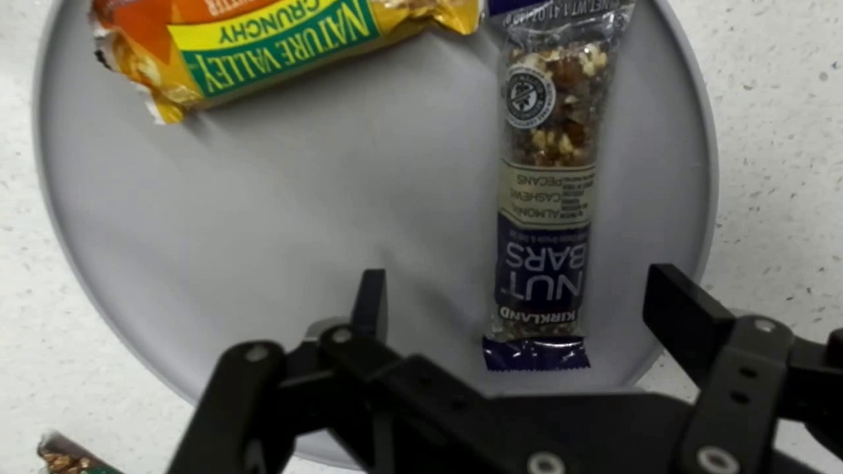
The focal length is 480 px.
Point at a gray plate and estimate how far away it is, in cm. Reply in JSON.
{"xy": [229, 212], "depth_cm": 20.9}
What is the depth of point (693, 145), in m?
0.17
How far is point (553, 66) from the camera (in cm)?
15.0
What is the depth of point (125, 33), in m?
0.16
